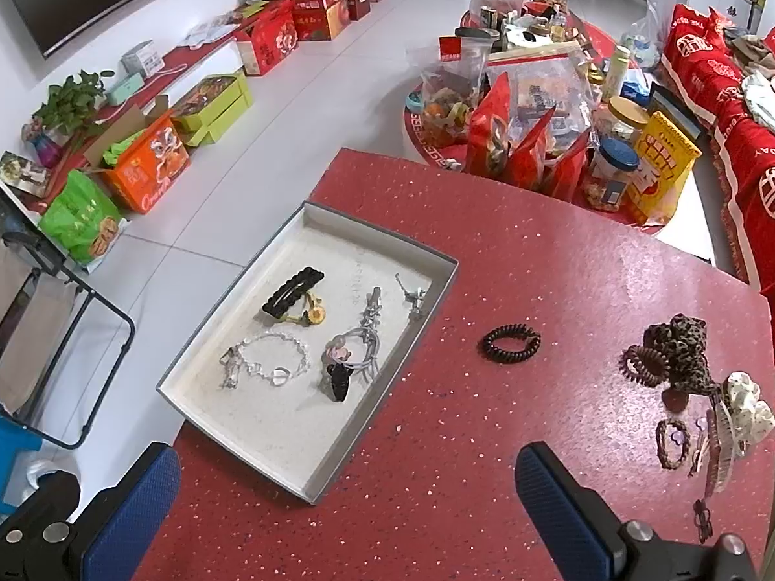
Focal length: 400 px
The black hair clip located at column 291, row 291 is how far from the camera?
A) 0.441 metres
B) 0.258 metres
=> A)
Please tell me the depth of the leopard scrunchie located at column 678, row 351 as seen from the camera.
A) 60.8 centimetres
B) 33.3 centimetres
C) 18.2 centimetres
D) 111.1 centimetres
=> B)
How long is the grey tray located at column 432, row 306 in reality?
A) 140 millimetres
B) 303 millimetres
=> B)
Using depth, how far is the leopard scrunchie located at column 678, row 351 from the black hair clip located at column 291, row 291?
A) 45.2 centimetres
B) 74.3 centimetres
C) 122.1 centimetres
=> A)
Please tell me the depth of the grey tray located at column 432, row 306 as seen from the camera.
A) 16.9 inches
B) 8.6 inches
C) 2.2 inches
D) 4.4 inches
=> A)
